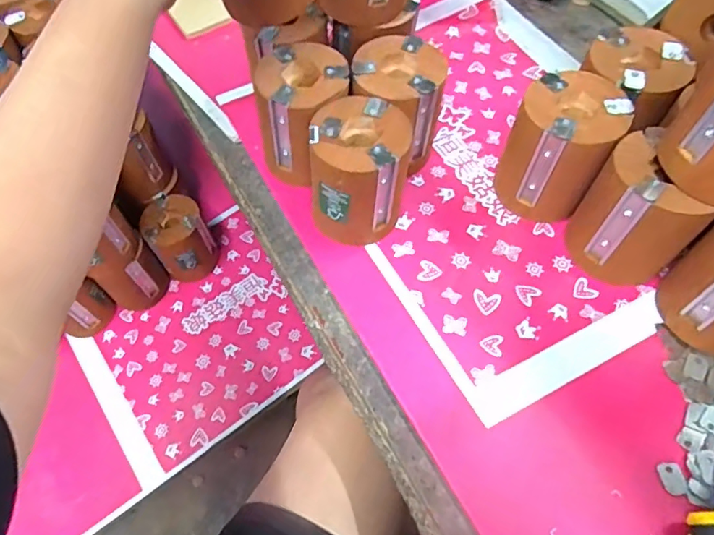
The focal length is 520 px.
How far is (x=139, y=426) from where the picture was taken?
0.611m

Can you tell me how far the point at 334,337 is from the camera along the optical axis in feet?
1.381

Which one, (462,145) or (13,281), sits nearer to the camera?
(13,281)

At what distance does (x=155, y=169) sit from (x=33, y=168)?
437 mm

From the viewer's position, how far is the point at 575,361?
16.24 inches

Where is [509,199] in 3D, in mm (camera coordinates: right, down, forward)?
(133, -60, 471)

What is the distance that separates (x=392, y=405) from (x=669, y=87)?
32.2cm

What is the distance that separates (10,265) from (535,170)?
37.6cm

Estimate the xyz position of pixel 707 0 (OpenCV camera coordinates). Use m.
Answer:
(0.282, -0.216, 0.446)

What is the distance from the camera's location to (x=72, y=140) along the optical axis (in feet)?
0.795

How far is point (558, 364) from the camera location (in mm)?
411

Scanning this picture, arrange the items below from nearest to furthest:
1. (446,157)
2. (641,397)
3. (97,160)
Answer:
(97,160) < (641,397) < (446,157)

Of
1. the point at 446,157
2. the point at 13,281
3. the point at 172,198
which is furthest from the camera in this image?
the point at 172,198

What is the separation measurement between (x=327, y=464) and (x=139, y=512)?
73.9cm

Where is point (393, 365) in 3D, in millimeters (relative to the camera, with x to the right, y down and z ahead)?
(27, 76, 408)

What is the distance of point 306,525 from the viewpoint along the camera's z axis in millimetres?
405

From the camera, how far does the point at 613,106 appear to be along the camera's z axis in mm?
416

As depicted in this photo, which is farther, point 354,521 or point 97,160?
point 354,521

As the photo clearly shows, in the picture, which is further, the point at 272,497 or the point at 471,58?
the point at 471,58

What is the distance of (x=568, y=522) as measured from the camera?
0.356 meters

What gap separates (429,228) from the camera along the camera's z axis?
0.472 meters

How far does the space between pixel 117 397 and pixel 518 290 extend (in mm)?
494

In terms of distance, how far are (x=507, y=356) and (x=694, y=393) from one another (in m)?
0.131
